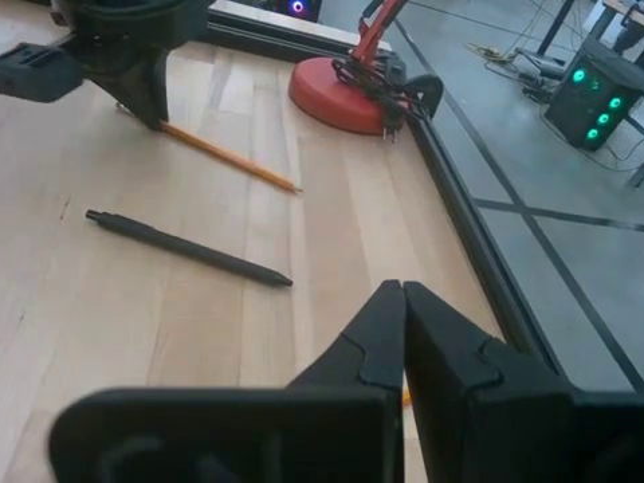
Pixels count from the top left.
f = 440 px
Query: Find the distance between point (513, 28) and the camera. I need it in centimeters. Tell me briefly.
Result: 443.6 centimeters or so.
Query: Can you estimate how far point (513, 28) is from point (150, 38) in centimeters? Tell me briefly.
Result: Roughly 511.3 centimeters.
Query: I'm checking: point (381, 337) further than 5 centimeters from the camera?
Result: Yep
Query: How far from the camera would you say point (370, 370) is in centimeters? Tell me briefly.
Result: I'd estimate 6.3 centimeters.
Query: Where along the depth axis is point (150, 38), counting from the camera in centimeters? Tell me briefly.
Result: Close to 31.9 centimeters.
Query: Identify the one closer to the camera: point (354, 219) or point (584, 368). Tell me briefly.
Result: Point (354, 219) is closer to the camera.
